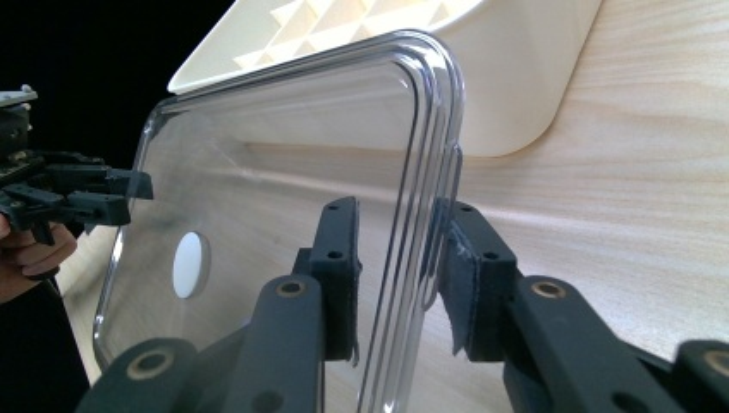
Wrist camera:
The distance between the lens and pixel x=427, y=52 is 9.8 cm.
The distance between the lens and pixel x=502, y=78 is 13.5 cm.
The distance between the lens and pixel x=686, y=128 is 13.5 cm.
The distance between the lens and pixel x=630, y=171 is 13.7 cm.
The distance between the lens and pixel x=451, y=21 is 10.8 cm.
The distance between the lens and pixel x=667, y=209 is 12.4 cm.
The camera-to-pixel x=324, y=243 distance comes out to 8.1 cm.
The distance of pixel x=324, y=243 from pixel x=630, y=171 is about 12.3 cm.
